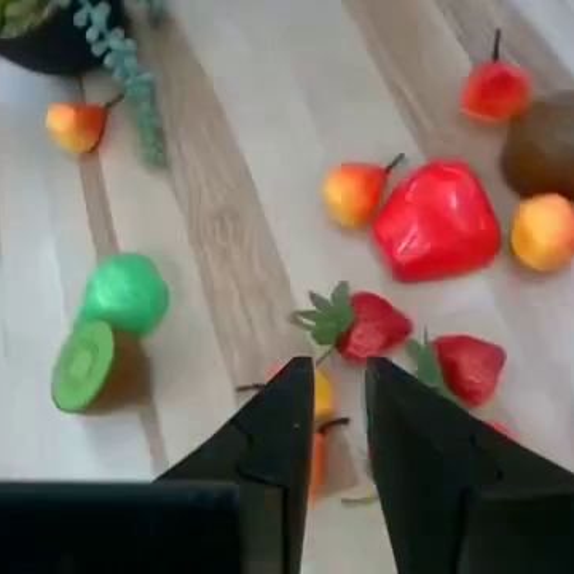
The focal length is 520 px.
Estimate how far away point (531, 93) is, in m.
0.250
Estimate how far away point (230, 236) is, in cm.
28.6
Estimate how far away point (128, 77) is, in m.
0.319
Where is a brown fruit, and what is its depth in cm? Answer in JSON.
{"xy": [568, 137], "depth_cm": 21.5}
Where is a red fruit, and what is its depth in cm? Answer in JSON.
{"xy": [472, 357], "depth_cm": 20.7}
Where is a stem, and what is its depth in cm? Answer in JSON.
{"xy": [342, 421], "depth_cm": 24.0}
